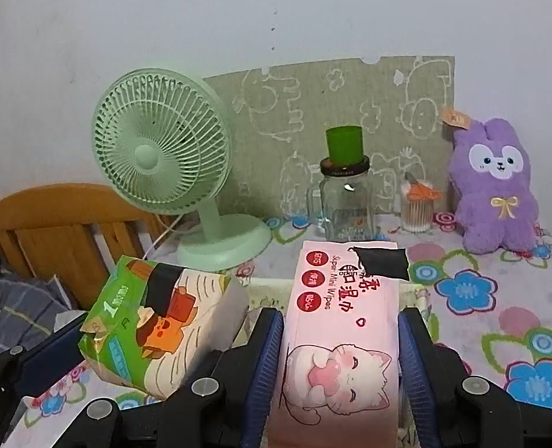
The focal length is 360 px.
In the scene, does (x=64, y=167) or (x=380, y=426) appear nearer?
(x=380, y=426)

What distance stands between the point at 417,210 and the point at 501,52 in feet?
1.019

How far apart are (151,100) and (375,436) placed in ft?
1.408

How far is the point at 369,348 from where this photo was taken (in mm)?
106

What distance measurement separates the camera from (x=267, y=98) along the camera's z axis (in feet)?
1.982

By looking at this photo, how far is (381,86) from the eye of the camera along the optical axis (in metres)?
0.543

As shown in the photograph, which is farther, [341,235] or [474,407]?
[341,235]

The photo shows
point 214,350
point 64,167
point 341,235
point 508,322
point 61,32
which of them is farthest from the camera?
point 64,167

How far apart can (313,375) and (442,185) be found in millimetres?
570

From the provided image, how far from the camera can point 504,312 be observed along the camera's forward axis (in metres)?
0.352

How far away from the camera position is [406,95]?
0.537 metres

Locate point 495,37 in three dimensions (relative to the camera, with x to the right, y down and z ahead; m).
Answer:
(0.342, -0.311, 0.443)

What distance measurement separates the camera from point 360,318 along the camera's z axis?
0.115m

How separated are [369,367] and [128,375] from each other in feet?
0.300

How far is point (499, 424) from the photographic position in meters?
0.055

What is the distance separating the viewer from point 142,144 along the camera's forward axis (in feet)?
1.424

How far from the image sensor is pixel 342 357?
0.350ft

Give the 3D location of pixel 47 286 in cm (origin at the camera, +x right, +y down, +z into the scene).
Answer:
(-71.1, 18.2, 92.6)

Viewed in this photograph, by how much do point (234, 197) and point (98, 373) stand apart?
0.587 meters

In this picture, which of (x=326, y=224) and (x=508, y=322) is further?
(x=326, y=224)

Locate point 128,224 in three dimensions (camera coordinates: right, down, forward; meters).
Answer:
(-0.348, 0.001, 0.794)

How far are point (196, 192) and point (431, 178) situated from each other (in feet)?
1.310

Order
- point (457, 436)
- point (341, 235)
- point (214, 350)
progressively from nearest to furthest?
1. point (457, 436)
2. point (214, 350)
3. point (341, 235)
